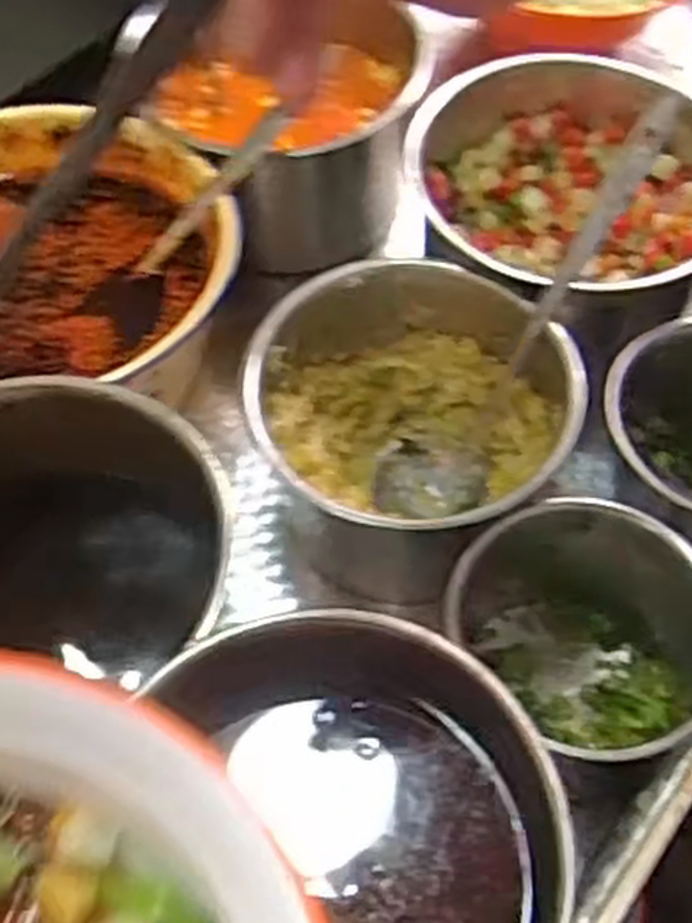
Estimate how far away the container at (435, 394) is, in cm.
53.1
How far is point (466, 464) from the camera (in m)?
0.504
